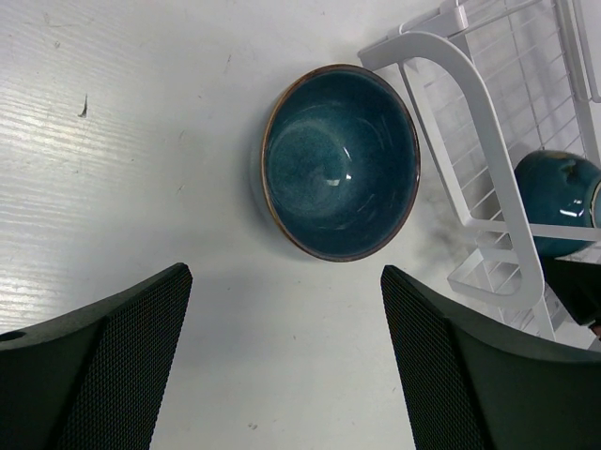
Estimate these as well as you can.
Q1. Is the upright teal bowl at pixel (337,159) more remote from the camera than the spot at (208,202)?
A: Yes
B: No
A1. A

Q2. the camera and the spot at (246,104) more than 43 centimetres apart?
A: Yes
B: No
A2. B

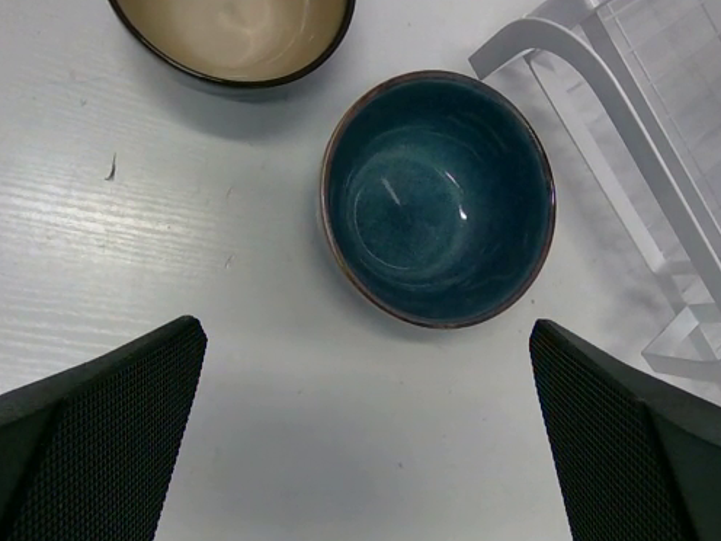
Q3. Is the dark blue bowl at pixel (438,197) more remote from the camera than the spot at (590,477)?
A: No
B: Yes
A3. B

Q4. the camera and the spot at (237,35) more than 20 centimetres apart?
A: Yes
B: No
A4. A

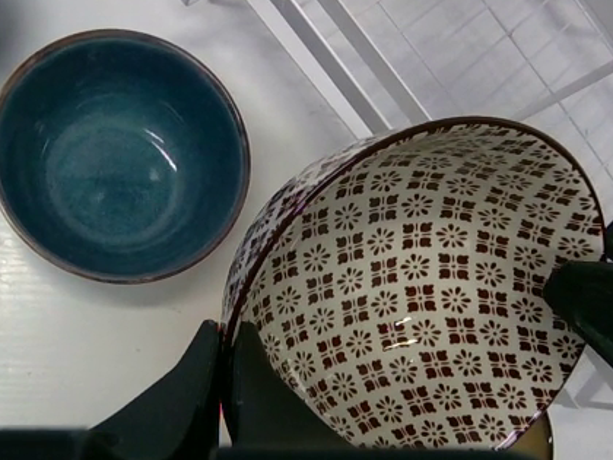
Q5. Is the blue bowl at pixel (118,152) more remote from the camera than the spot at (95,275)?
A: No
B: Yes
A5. B

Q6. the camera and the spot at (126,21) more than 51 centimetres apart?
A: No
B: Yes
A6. A

